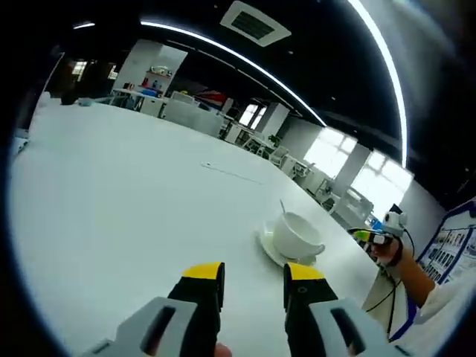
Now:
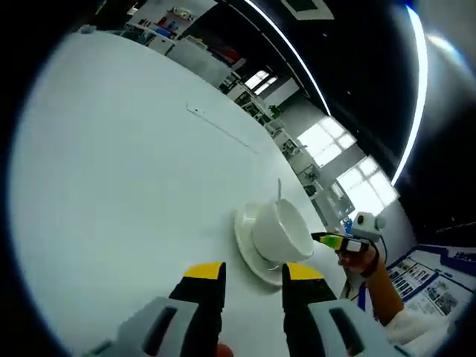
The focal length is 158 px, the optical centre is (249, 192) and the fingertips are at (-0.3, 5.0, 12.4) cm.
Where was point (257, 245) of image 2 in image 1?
[279, 250]
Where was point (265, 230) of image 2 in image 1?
[281, 236]
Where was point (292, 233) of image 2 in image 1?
[302, 233]
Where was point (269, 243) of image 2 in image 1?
[287, 245]
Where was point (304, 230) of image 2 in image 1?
[311, 229]
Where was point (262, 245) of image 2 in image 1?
[283, 248]
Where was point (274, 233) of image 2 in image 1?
[288, 236]
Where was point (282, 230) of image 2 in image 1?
[293, 233]
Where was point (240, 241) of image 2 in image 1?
[269, 251]
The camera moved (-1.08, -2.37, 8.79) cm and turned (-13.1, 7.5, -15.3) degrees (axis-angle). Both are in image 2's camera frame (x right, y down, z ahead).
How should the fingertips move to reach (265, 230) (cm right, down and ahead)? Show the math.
Same point in image 1: (281, 236)
Lens distortion: too large to triangulate
Depth by eye ≈ 20.2 cm
Right of the camera ≈ 2.2 cm
Down from the camera ≈ 4.9 cm
Offset = (right, down, depth) − fingertips = (2.2, 4.9, 20.2) − (-0.3, 5.0, 12.4) = (2.5, -0.1, 7.8) cm
Between the fingers? no
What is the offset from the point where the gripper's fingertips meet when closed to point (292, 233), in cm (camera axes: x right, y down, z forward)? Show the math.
Same point in image 1: (302, 233)
Lens distortion: too large to triangulate
Depth by eye ≈ 24.3 cm
Right of the camera ≈ 7.0 cm
Down from the camera ≈ 6.5 cm
Offset = (right, down, depth) − fingertips = (7.0, 6.5, 24.3) − (-0.3, 5.0, 12.4) = (7.3, 1.5, 11.9) cm
Between the fingers? no
